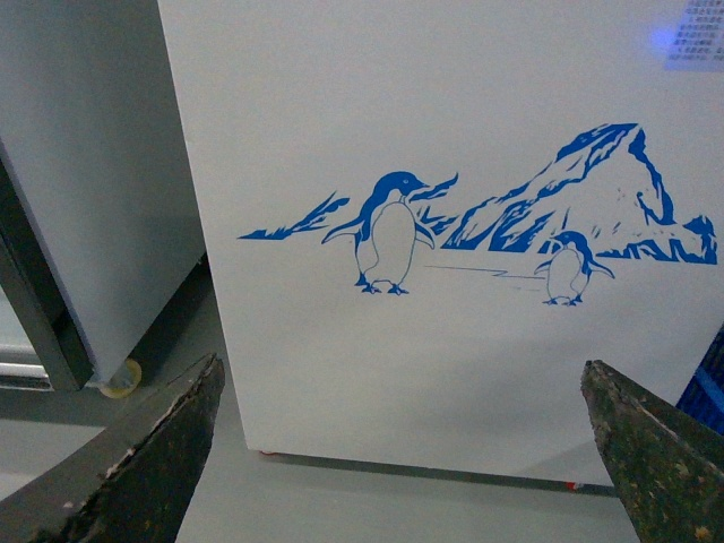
| pixel (681, 210) z-depth | 36.9 centimeters |
| pixel (720, 195) z-depth | 35.9 centimeters |
| pixel (444, 277) z-depth | 42.6 centimeters |
| pixel (678, 339) z-depth | 44.2 centimeters |
| pixel (335, 293) z-depth | 44.9 centimeters |
